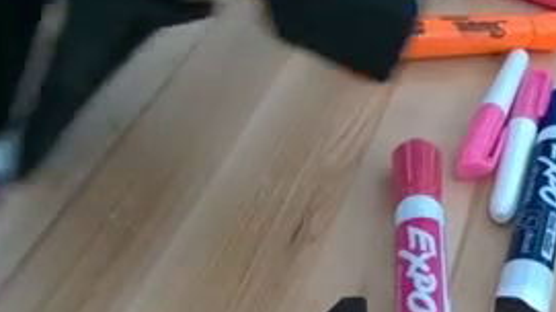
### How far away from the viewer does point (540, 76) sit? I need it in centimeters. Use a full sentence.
Relative to the camera, point (540, 76) sits at a depth of 28 centimeters.

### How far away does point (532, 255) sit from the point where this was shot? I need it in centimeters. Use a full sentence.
The z-distance from the camera to point (532, 255) is 21 centimeters.

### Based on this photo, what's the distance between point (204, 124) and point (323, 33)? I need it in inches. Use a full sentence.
The 3D distance between point (204, 124) and point (323, 33) comes to 3 inches.

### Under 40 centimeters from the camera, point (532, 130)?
yes

